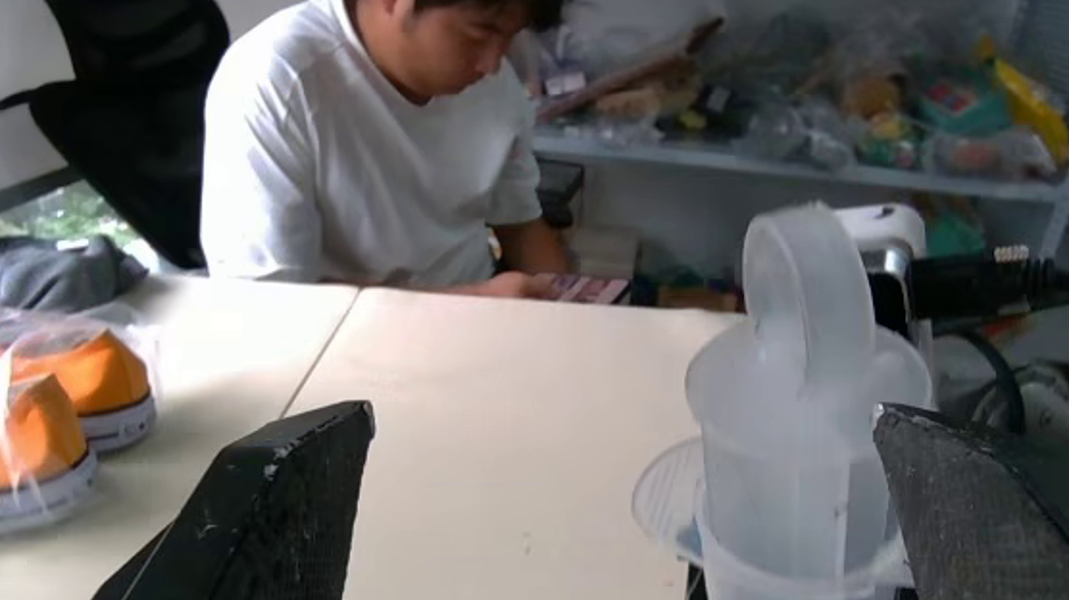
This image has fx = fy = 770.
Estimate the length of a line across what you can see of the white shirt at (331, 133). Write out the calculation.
Actual span ≈ 42.5 cm
Edge pixels: (207, 128), (529, 143)
Apparent span = √((529 − 207)² + (143 − 128)²) = 322 px
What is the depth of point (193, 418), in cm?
52.4
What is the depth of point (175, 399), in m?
0.545
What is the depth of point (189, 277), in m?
0.744
